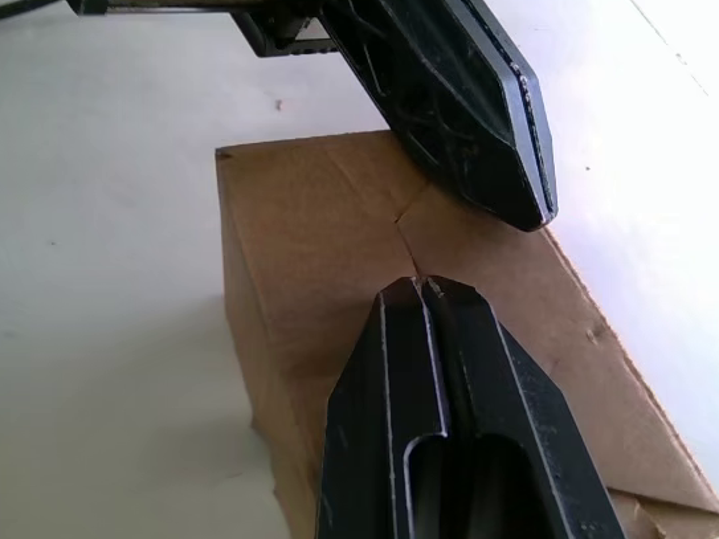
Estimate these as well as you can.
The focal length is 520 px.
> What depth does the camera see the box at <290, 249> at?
approximately 10.5 cm
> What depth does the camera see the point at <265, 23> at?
approximately 12.0 cm
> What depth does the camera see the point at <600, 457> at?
approximately 8.8 cm
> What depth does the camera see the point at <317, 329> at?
approximately 9.7 cm
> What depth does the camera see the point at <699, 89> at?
approximately 26.3 cm
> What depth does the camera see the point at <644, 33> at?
approximately 28.3 cm
